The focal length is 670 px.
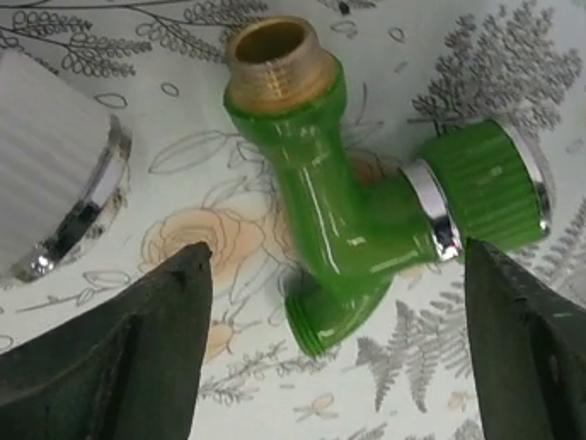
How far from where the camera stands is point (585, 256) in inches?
10.44

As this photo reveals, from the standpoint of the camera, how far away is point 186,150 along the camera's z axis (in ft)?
0.55

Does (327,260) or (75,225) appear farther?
(327,260)

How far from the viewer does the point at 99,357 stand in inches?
3.56

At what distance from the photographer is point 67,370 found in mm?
85

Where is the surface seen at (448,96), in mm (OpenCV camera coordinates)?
(45, -35, 187)

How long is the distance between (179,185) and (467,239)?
7.6cm

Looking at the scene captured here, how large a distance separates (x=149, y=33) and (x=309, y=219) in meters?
0.06

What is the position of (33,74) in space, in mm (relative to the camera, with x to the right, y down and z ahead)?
(-45, -25, 118)

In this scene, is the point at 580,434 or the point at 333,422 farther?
the point at 333,422

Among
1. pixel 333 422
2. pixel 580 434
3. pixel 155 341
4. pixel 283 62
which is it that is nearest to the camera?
pixel 580 434

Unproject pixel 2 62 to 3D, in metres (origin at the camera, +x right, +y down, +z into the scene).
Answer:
(-0.050, -0.027, 0.117)

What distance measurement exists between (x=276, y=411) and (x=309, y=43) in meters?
0.15

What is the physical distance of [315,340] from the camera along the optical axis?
19.9cm

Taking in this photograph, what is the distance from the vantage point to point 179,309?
12.5 centimetres

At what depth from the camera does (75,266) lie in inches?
6.90

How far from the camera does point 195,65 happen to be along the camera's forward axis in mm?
153

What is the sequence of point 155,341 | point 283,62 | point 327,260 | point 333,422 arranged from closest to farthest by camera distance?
point 155,341, point 283,62, point 327,260, point 333,422

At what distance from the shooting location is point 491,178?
17.0cm

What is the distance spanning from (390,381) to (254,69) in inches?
6.49

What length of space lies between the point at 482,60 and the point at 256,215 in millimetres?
77

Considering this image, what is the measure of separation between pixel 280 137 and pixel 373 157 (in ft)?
0.18

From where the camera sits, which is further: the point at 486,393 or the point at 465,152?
the point at 465,152
